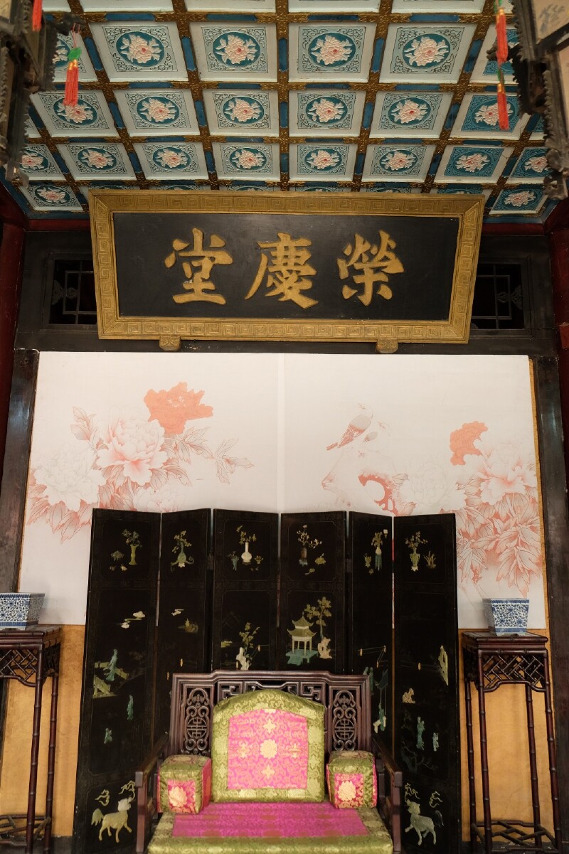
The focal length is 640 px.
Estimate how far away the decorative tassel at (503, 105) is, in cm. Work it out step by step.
Opposite edges: (501, 79), (503, 131)
Physical size ≈ 18.2 cm
Size in the image = √((503 - 501)² + (131 - 79)²) = 52 px
Depth = focal length × physical size / size in the image = 640 × 18.2 / 52 = 224.0 cm
